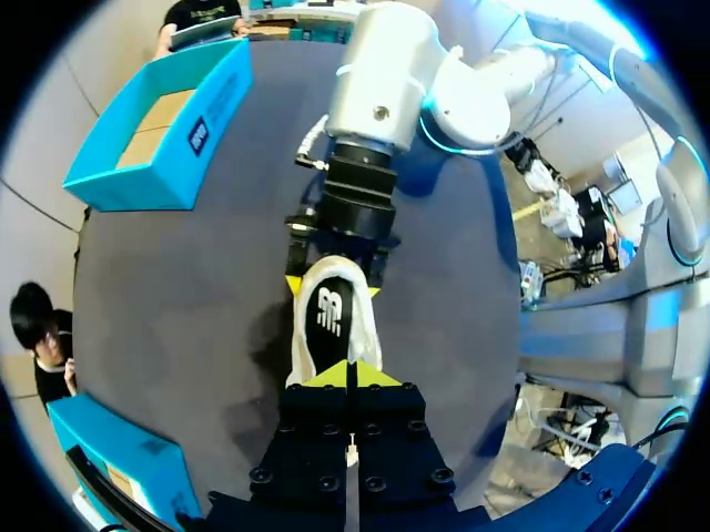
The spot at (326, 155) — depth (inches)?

15.0 in

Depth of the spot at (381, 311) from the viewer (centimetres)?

34.4 cm

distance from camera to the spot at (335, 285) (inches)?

11.7 in

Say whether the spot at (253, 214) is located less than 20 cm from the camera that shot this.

no

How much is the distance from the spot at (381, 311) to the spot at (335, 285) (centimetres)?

9.0 cm

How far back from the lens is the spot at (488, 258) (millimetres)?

404 mm

